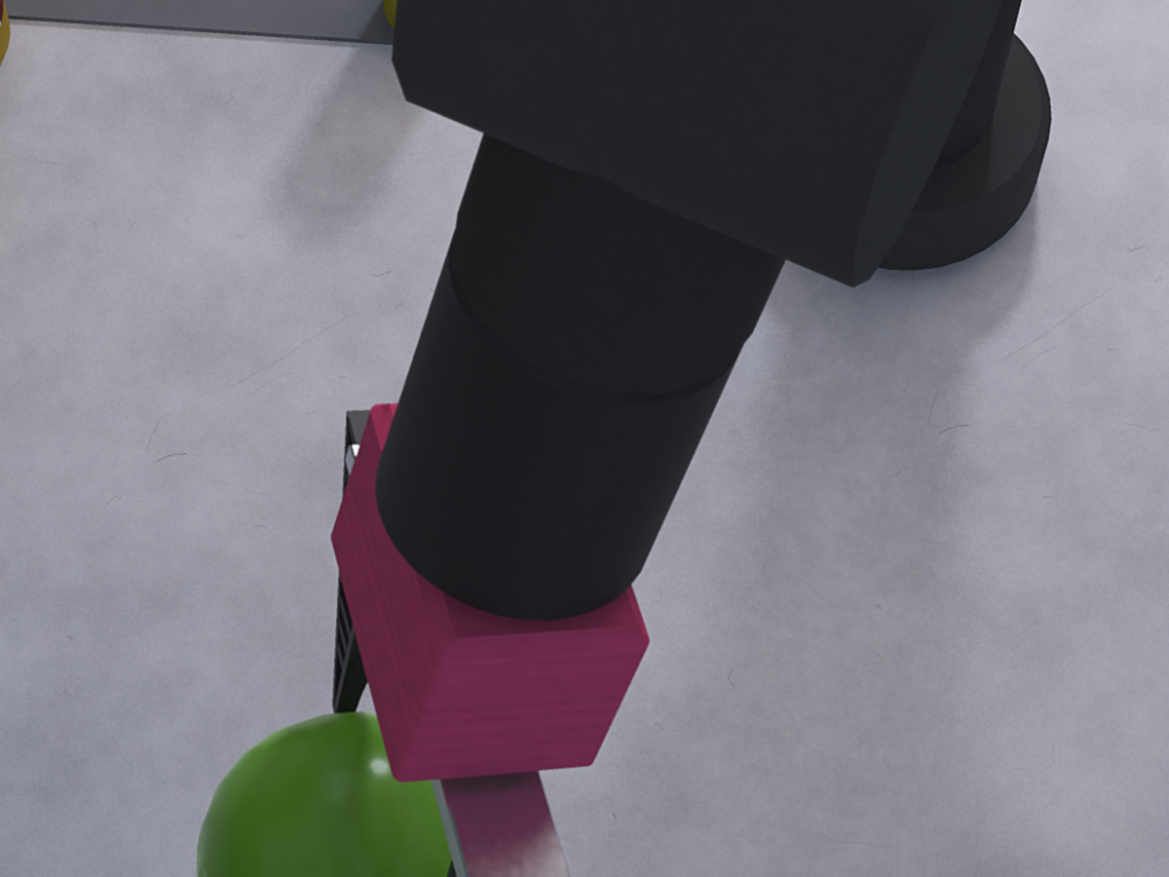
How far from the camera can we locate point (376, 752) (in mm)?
653

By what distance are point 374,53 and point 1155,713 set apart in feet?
1.17

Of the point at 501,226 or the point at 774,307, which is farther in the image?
the point at 774,307

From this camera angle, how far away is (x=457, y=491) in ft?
1.75

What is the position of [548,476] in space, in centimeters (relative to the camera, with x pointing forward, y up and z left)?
(52.3, -0.7, 0.6)

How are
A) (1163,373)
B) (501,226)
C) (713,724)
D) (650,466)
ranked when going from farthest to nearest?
(1163,373) > (713,724) > (650,466) > (501,226)

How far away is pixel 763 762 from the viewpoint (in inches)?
35.81

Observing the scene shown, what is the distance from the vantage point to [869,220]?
44.9 cm

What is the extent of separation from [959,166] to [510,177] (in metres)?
0.50

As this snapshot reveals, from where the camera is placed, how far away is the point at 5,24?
1.02 meters

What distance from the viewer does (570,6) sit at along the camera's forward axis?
442mm

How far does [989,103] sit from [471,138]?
18.2cm

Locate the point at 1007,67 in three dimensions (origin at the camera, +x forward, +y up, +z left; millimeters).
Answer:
(988, 126, -143)

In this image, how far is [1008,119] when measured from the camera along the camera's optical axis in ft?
3.21

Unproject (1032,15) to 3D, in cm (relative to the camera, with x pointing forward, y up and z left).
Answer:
(104.0, 15.1, -16.0)

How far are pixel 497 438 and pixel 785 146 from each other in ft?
0.34

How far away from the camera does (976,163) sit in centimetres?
97.0

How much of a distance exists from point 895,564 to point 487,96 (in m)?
0.50

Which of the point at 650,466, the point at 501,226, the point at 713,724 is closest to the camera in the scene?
the point at 501,226

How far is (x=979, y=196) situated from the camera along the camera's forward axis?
0.96 metres

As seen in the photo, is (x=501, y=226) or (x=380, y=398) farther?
(x=380, y=398)

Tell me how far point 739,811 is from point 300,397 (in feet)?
0.66
